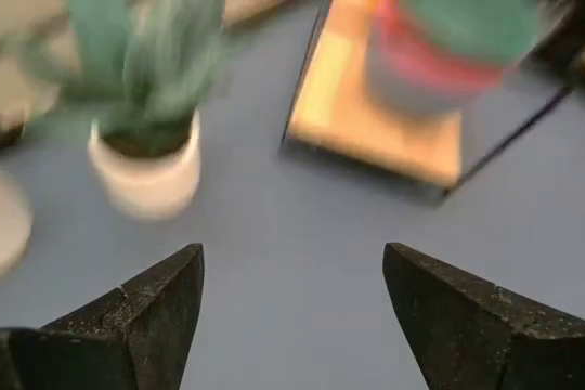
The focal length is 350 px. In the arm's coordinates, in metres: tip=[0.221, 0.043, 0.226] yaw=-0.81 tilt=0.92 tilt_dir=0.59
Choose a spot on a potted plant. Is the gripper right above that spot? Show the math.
Potted plant: at (150, 57)
Where the gripper would land: (218, 357)
Error right in the picture ≈ -0.078 m
Error up in the picture ≈ 0.175 m
Picture right, in the arm's axes = (cos(yaw), sin(yaw)) = (cos(-0.81), sin(-0.81)) = (0.689, -0.724)
Picture up, in the arm's axes = (-sin(yaw), cos(yaw)) = (0.724, 0.689)
Move = error right × picture right + error up × picture up = -0.078 × (0.689, -0.724) + 0.175 × (0.724, 0.689) = (0.073, 0.177) m
Goal = tip + move = (0.221, 0.043) + (0.073, 0.177) = (0.294, 0.220) m
Length of the move = √(0.073² + 0.177²) = 0.191 m
Lined up (within 0.02 m)? 0.191 ≥ 0.02, so no
